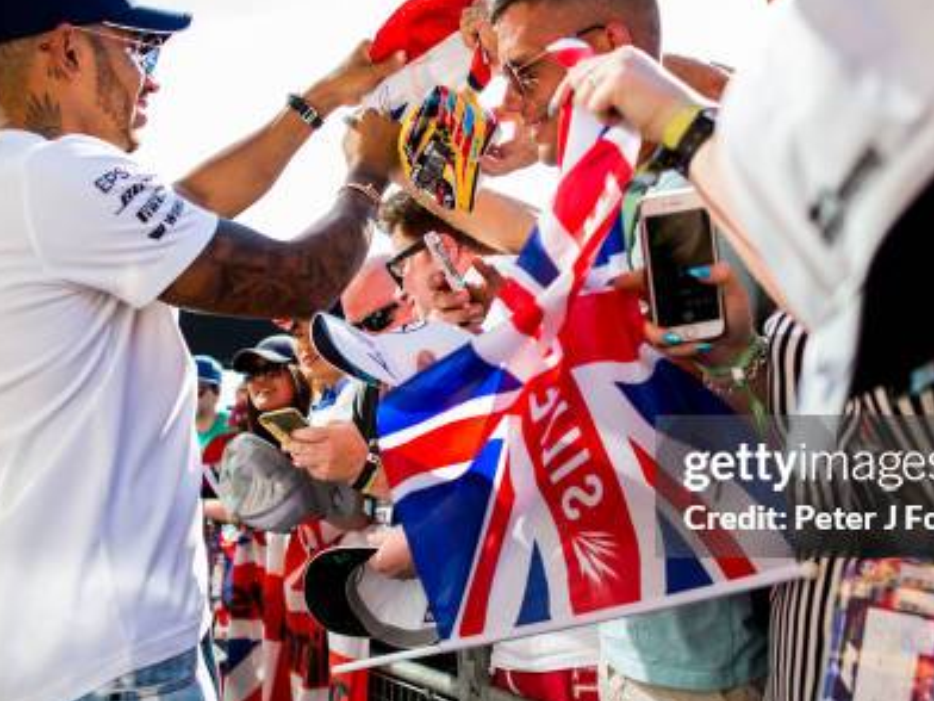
Can I get the width of the smartphone seen at (673,263)?
A: 21.8 centimetres
B: 11.7 centimetres
C: 6.2 centimetres
D: 3.3 centimetres
Answer:
C
Can you estimate how long the smartphone seen at (673,263) is?
A: 18.7 centimetres
B: 9.2 centimetres
C: 13.1 centimetres
Answer:
C
Work out how far the man wearing sunglasses seen at (101,373) is from the smartphone seen at (673,263).
A: 62.4 centimetres
B: 29.3 centimetres
Answer:
A
